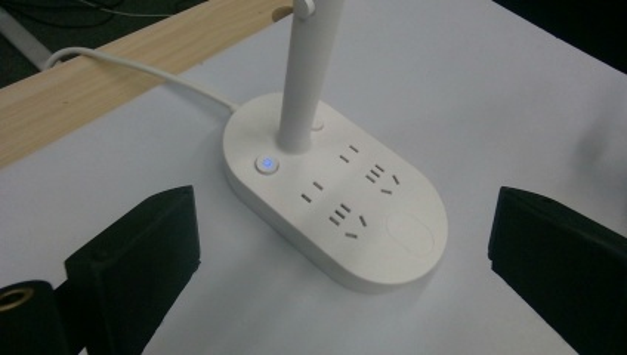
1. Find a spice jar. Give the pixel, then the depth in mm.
Spice jar not visible
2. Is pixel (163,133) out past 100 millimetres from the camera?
Yes
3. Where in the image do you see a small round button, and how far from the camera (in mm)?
(266,163), 221 millimetres
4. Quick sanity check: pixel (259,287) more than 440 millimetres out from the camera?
No
